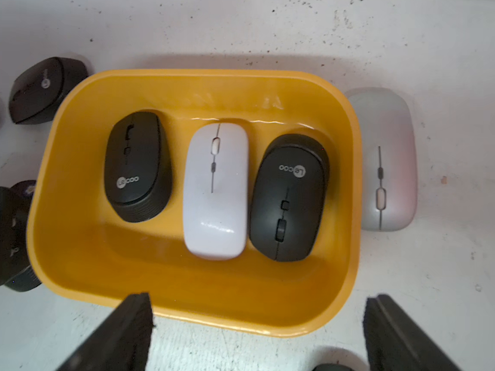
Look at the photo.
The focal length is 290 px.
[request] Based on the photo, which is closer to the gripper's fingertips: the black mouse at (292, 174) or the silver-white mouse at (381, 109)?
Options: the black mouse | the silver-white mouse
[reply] the black mouse
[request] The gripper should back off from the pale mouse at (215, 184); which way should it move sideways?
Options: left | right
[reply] right
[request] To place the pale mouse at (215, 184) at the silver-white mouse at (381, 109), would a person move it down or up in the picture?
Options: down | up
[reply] up
